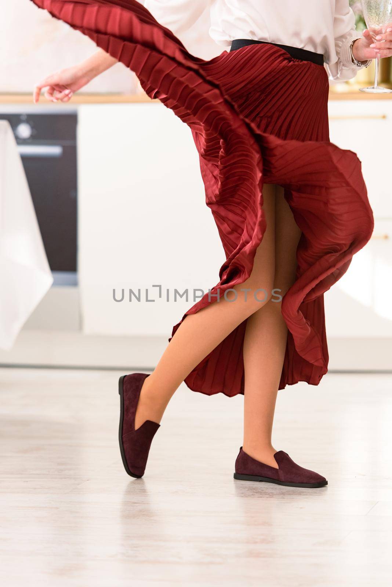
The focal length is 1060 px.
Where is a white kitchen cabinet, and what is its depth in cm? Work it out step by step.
Position in the image: (141, 220)
Opposite edges: (134, 104), (147, 334)
Span in the image = sqrt((147 - 134)^2 + (334 - 104)^2) = 230 px
True span ≈ 83.1 cm
Distance = focal length * true span / span in the image = 1060 * 83.1 / 230 = 383.0 cm
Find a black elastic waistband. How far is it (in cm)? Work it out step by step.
Position in the image: (286, 48)
Opposite edges: (232, 41), (323, 58)
Span in the image = sqrt((323 - 232)^2 + (58 - 41)^2) = 93 px
True span ≈ 20.6 cm
Distance = focal length * true span / span in the image = 1060 * 20.6 / 93 = 234.8 cm
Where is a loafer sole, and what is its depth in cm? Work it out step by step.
Position in the image: (121, 428)
Opposite edges: (119, 377), (130, 476)
Span in the image = sqrt((130 - 119)^2 + (476 - 377)^2) = 100 px
True span ≈ 23.6 cm
Distance = focal length * true span / span in the image = 1060 * 23.6 / 100 = 250.2 cm
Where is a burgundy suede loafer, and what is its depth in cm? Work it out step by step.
Position in the image: (127, 427)
Opposite edges: (130, 375), (137, 477)
Span in the image = sqrt((137 - 130)^2 + (477 - 375)^2) = 102 px
True span ≈ 24.2 cm
Distance = focal length * true span / span in the image = 1060 * 24.2 / 102 = 251.5 cm
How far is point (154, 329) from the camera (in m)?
3.865
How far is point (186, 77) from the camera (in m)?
2.171
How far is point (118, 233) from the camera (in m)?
3.808
